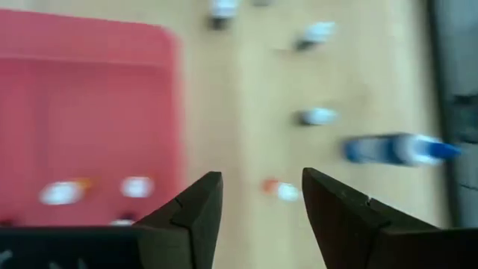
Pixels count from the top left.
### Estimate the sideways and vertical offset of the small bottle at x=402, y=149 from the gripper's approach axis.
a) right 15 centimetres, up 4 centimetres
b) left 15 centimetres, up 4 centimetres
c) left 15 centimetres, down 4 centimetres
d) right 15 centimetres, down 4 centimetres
d) right 15 centimetres, down 4 centimetres

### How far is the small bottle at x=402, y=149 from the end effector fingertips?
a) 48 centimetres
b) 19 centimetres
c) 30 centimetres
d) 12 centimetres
b) 19 centimetres

